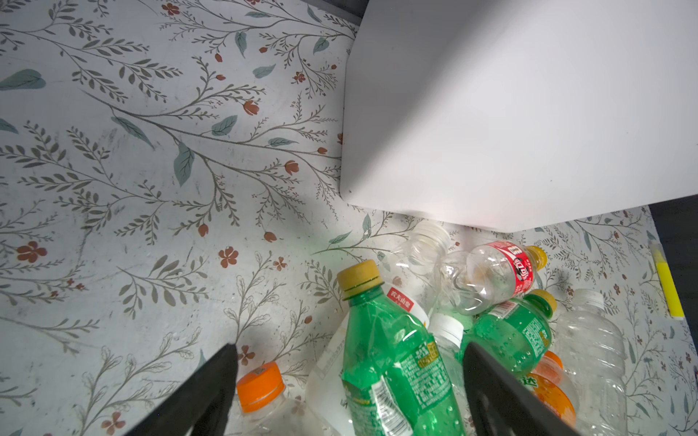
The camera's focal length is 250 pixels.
Slicing the image top to bottom at a point between the green bottle @ (x=401, y=398) and the orange cap @ (x=260, y=386), would the orange cap @ (x=260, y=386) be in the left or right half? Answer: left
If a push sent the orange cap @ (x=260, y=386) sliding away from the green bottle @ (x=401, y=398), which direction would it head from the camera's viewpoint, right or left? Answer: left
